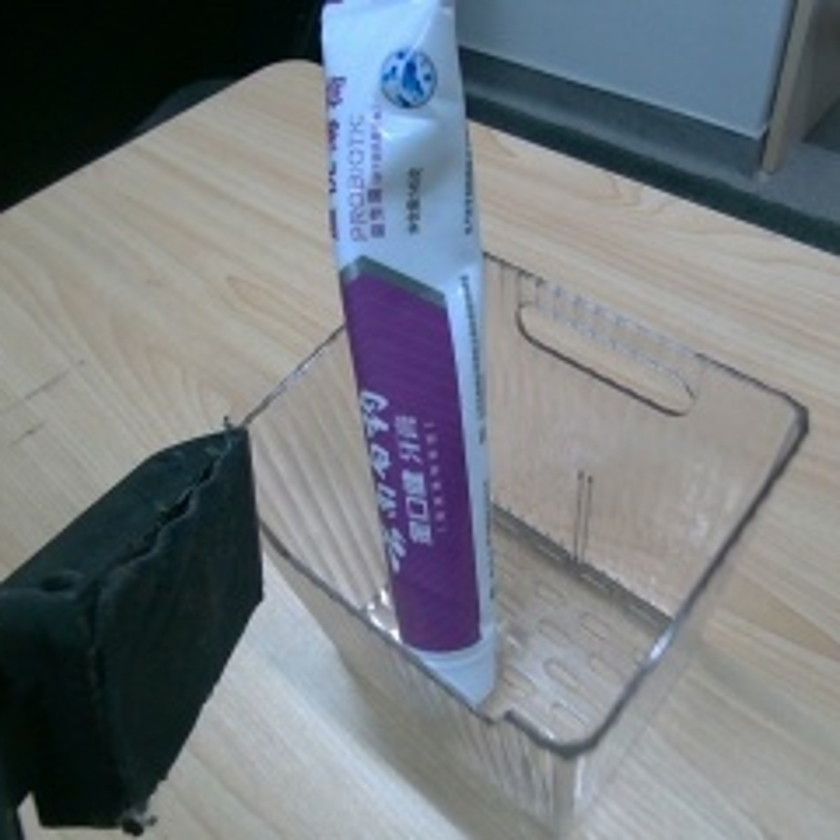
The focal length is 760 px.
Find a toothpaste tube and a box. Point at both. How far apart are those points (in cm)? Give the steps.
Toothpaste tube: at (407, 236), depth ~ 18.3 cm
Box: at (642, 439), depth ~ 20.4 cm
Difference in the image plane ~ 7.8 cm
Depth difference = 20.4 - 18.3 = 2.1 cm
Straight-line distance = sqrt(difference in the image plane**2 + depth difference**2) = sqrt(7.8**2 + 2.1**2) = 8.1 cm
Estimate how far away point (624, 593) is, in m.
0.26
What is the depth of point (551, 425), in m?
0.23
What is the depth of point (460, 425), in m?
0.20
